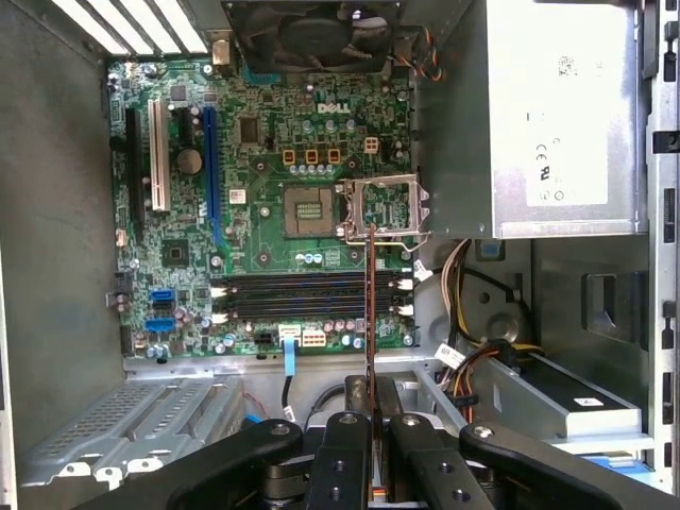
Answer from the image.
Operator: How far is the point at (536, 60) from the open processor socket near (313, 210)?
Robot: The Euclidean distance from the point at (536, 60) to the open processor socket near (313, 210) measures 192 millimetres.
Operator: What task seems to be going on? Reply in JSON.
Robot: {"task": "inserting or removing a RAM module in a desktop computer"}
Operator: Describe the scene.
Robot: A black robotic gripper reaches into an open metal computer case, holding a thin board edge-on. A green Dell motherboard with an open processor socket, dark memory slots and a blue expansion slot is mounted inside. A fan sits at the top, and a large metal box with a white label is at the upper right.
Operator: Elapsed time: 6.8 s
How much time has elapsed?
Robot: 6.8 seconds
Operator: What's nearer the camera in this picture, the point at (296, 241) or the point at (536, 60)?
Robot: Between the point at (296, 241) and the point at (536, 60), the one that comes first in depth is the point at (536, 60).
